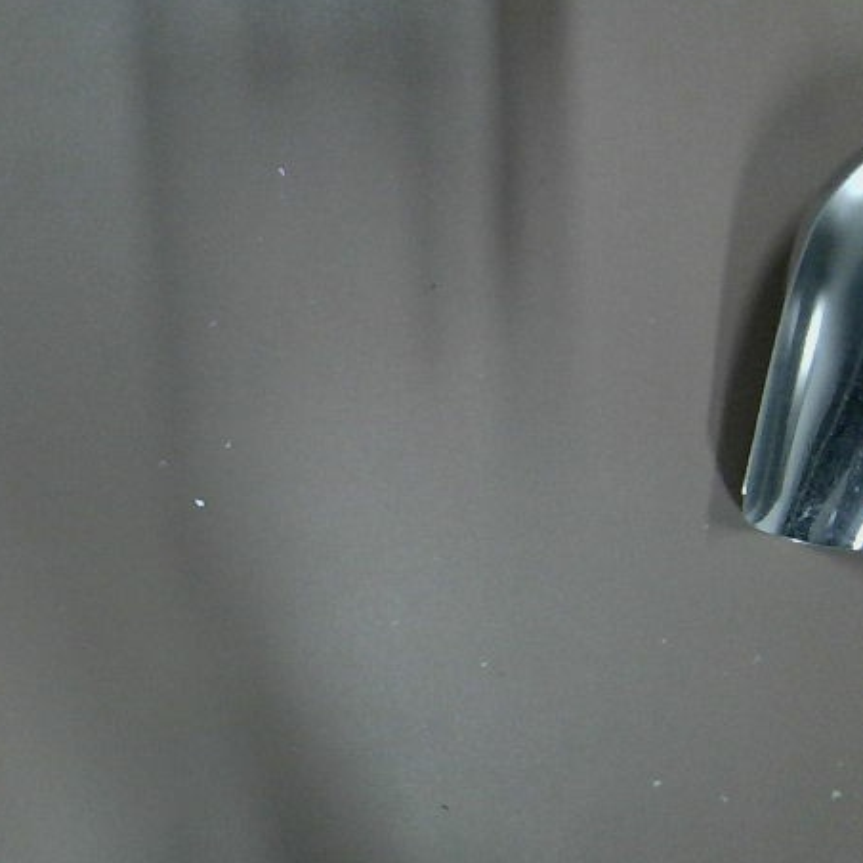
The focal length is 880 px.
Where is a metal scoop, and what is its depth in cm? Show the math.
Position in the image: (835, 474)
Opposite edges: (832, 193), (832, 545)
Size in the image = 545 - 193 = 352 px
Physical size ≈ 12.0 cm
Distance from the camera = focal length × physical size / size in the image = 880 × 12.0 / 352 = 30.0 cm
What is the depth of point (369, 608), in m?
0.32
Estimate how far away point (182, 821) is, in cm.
33.4
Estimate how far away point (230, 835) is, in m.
0.34
